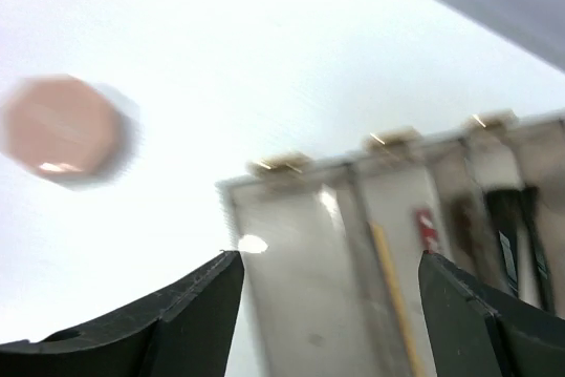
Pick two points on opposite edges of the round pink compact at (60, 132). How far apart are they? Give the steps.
Real size: about 6.4 cm
Opposite edges: (58, 77), (63, 174)
Size in the image = sqrt((63 - 58)^2 + (174 - 77)^2) = 97 px
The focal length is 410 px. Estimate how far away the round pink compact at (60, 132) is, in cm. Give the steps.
Depth = focal length * real size / size in the image = 410 * 6.4 / 97 = 27.1 cm
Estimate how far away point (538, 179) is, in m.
0.324
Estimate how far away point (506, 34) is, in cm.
37.2
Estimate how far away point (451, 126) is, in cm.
34.1
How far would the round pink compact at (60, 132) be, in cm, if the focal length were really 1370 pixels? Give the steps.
Depth = focal length * real size / size in the image = 1370 * 6.4 / 97 = 90.4 cm
